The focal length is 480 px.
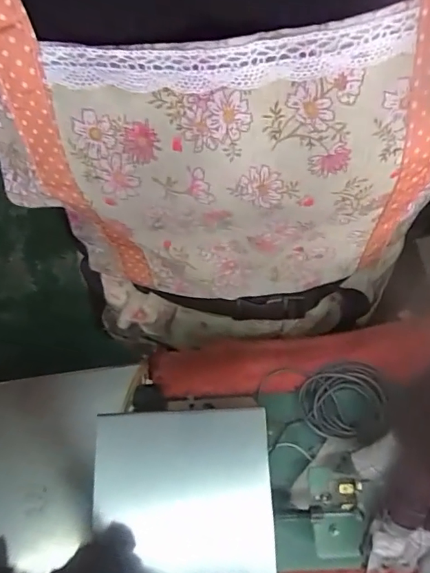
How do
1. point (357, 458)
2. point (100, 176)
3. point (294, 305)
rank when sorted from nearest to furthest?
1. point (100, 176)
2. point (357, 458)
3. point (294, 305)

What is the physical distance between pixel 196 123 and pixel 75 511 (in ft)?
1.236

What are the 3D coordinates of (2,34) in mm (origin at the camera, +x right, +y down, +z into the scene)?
(-90, -107, 202)

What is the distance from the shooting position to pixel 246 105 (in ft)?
0.707

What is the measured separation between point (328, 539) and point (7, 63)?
14.41 inches

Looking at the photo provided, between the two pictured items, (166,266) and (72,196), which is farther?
(166,266)

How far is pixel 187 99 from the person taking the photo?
0.217m

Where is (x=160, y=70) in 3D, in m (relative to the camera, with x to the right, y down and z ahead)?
(-0.024, -0.097, 0.213)

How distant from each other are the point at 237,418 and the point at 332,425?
0.114m

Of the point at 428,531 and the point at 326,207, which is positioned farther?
the point at 428,531

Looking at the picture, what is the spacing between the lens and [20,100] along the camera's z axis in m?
0.224

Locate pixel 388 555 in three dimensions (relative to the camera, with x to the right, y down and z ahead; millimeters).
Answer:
(117, 180, 323)

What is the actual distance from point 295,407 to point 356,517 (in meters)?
0.101

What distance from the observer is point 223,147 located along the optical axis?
0.227 m

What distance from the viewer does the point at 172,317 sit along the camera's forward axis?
16.23 inches

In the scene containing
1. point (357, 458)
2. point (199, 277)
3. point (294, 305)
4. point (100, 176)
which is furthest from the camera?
point (294, 305)

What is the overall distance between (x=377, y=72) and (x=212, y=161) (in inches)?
3.24

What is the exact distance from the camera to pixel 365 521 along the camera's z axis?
339mm

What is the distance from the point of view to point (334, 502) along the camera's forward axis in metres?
0.362

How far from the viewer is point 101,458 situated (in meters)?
0.336

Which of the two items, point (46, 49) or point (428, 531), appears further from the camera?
point (428, 531)

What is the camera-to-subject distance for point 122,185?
0.793 feet

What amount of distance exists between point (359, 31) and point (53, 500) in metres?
0.428
